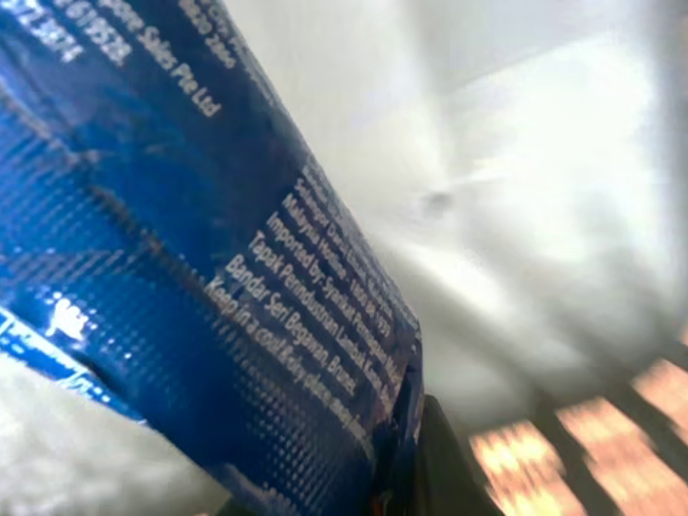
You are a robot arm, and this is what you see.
Need the closer of the point at (397, 407) and the point at (571, 465) to the camera. Answer in a sentence. Looking at the point at (397, 407) and the point at (571, 465), the camera sits closer to the point at (397, 407).
Need the closer of the point at (639, 334) and the point at (488, 168) to the camera. Answer in a sentence. Looking at the point at (639, 334) and the point at (488, 168), the camera sits closer to the point at (488, 168).
Need the closer of the point at (469, 435) and the point at (260, 463) to the camera. Answer in a sentence. Looking at the point at (469, 435) and the point at (260, 463), the camera sits closer to the point at (260, 463).
Looking at this photo, what's the depth of the point at (521, 91)? I need it in inches. No need to be exact. Answer in a sentence. The estimated depth of the point at (521, 91) from the camera is 6 inches.
